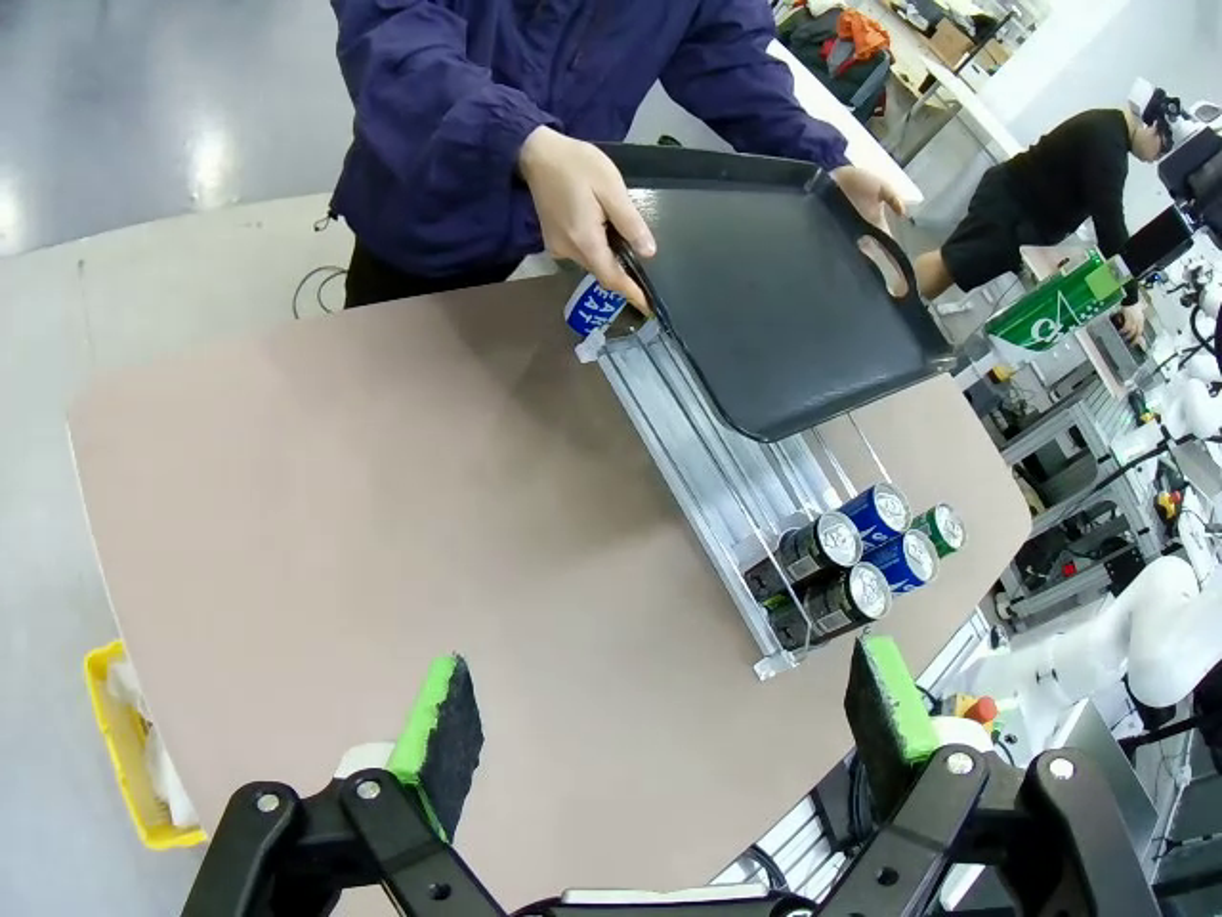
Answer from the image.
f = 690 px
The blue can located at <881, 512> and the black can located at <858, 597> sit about 86 mm from each other.
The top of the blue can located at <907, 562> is 148 mm above the tabletop.
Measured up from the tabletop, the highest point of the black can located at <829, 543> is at 129 mm.
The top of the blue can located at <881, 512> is 147 mm above the tabletop.
